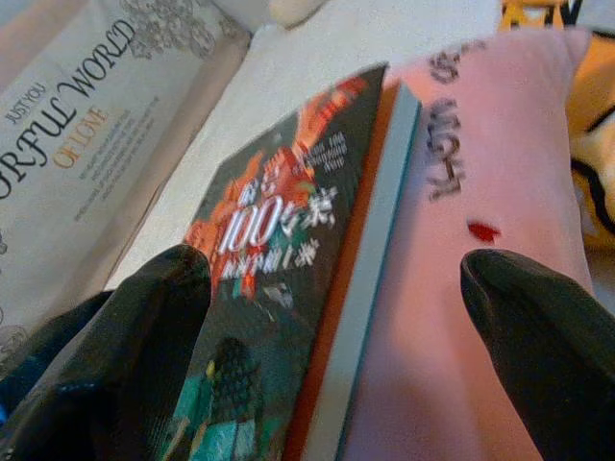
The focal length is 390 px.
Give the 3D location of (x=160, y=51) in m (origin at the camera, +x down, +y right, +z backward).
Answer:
(-0.478, -0.400, -1.057)

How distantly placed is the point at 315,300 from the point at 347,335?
1.5 cm

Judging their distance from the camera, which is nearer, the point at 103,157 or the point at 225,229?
the point at 225,229

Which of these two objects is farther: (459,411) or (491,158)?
(491,158)

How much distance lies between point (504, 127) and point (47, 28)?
3.533 ft

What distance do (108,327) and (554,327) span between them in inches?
3.02

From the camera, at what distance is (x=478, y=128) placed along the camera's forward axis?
169mm

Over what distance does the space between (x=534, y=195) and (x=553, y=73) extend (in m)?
0.10

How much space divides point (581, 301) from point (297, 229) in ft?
0.33

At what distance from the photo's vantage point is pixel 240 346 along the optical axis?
0.14m

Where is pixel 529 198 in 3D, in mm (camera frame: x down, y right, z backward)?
(-11, 85, -149)

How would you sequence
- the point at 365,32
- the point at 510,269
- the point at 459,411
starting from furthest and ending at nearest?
the point at 365,32, the point at 459,411, the point at 510,269

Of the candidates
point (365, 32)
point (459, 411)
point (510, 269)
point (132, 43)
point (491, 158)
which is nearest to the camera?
point (510, 269)

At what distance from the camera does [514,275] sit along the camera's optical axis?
3.21 inches

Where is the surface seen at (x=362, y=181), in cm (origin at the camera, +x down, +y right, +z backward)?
(-1.7, 2.0, -14.4)

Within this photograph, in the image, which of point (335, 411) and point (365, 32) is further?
point (365, 32)

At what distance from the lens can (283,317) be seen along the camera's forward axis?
131 mm

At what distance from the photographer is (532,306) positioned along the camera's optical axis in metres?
0.07

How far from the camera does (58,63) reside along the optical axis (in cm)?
89.2

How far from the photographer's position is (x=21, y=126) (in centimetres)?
82.2

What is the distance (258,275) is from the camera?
156 millimetres

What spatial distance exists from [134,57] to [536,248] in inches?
43.80

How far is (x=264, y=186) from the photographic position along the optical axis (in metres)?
0.20
